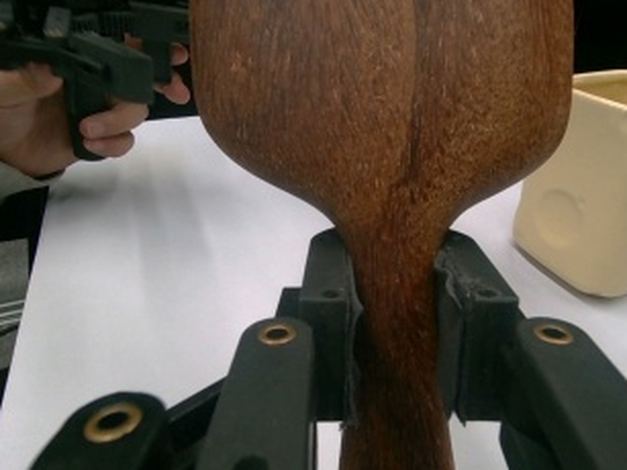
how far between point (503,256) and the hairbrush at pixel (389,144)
23.0cm

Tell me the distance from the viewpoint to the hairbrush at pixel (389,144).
8.4cm

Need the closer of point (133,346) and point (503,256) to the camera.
point (133,346)

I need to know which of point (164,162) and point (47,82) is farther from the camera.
point (164,162)

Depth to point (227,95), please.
8.8cm

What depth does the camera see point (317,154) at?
8.6cm

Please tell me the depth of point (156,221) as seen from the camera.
32.5cm

